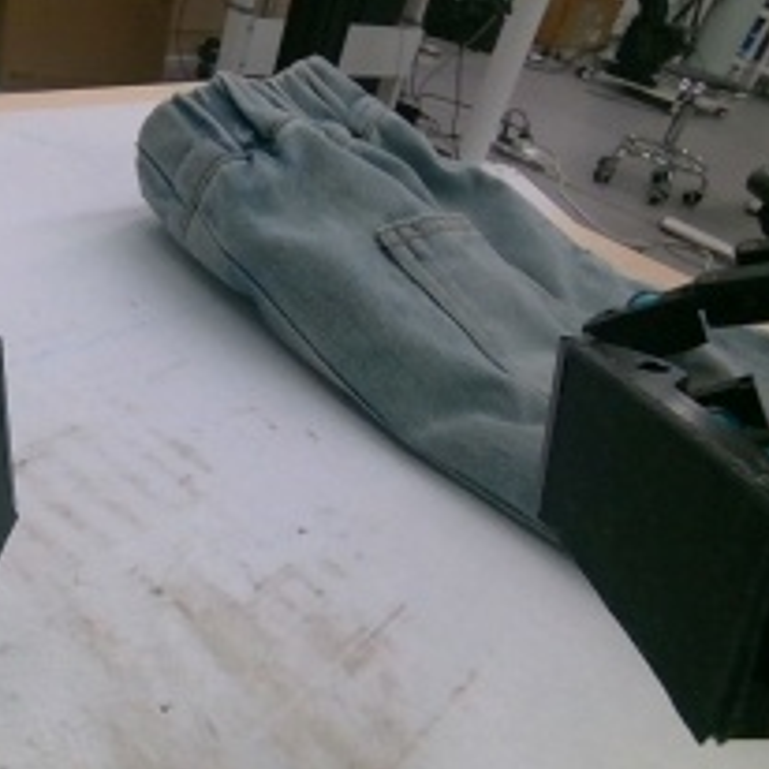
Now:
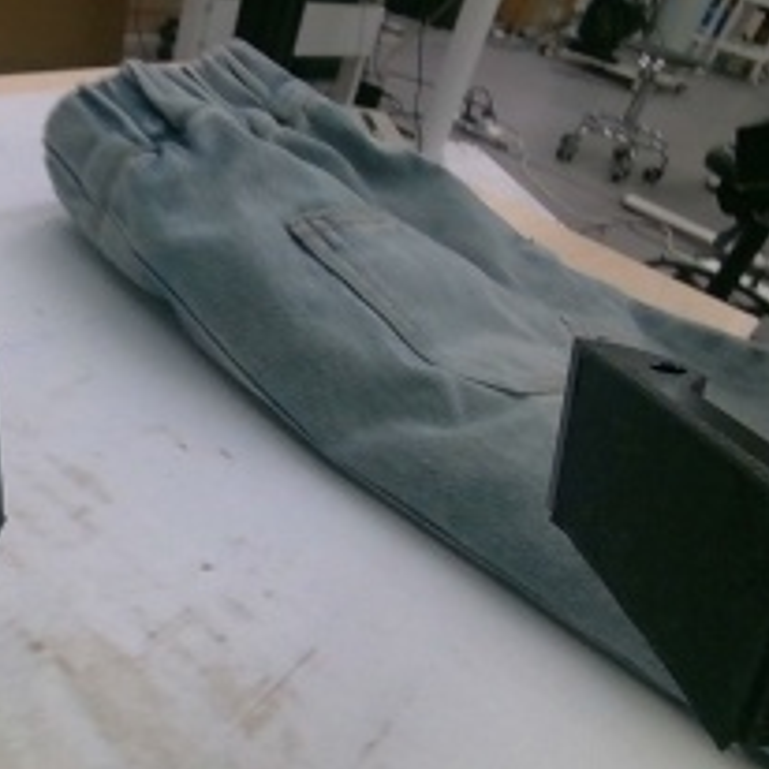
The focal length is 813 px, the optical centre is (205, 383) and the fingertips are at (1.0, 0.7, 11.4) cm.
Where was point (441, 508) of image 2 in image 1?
[513, 487]
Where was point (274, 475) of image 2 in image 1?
[357, 455]
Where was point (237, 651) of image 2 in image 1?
[335, 603]
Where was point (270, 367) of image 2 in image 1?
[354, 359]
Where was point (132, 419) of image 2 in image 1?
[225, 401]
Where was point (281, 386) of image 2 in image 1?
[363, 377]
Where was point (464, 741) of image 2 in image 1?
[544, 689]
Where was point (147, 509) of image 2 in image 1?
[245, 479]
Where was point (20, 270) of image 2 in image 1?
[113, 266]
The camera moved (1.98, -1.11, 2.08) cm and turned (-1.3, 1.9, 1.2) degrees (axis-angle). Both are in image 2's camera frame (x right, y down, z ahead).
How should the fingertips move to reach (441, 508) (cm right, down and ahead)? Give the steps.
Same point in image 1: (513, 487)
Lens distortion: small
With the camera's turn undone = (513, 487) rotated by (1.3, -1.9, -1.2) degrees = (484, 461)
Parallax in y = 461 − 508 = -47 px
Pixels from centre = 461 − 383 = 78 px
Depth = (focal length × move down − pixels from centre × move ahead) ÷ parallax = (813 × (-1.11) − 78 × 2.08) ÷ (-47) = (-902.43 − 162.24) ÷ (-47) = -1064.67 ÷ (-47) = 22.7 cm
Right of the camera = (x − centre x) × depth ÷ focal length = (441 − 205) × 22.7 ÷ 813 = 6.6 cm
Down from the camera = (y − centre y) × depth ÷ focal length = (508 − 383) × 22.7 ÷ 813 = 3.5 cm
From the fingertips = (right, down, depth) − fingertips = (6.6, 3.5, 22.7) − (1.0, 0.7, 11.4) = (5.6, 2.8, 11.3) cm
Between the fingers? no
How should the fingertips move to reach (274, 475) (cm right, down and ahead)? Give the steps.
Same point in image 1: (357, 455)
Lens distortion: small
With the camera's turn undone = (357, 455) rotated by (1.3, -1.9, -1.2) degrees = (330, 433)
Parallax in x = 330 − 274 = 56 px
Pixels from centre = 330 − 205 = 125 px
Depth = (focal length × move right − pixels from centre × move ahead) ÷ parallax = (813 × 1.98 − 125 × 2.08) ÷ 56 = (1609.74 − 260) ÷ 56 = 1349.74 ÷ 56 = 24.1 cm
Right of the camera = (x − centre x) × depth ÷ focal length = (274 − 205) × 24.1 ÷ 813 = 2.0 cm
Down from the camera = (y − centre y) × depth ÷ focal length = (475 − 383) × 24.1 ÷ 813 = 2.7 cm
From the fingertips = (right, down, depth) − fingertips = (2.0, 2.7, 24.1) − (1.0, 0.7, 11.4) = (1.0, 2.0, 12.7) cm
Between the fingers? no
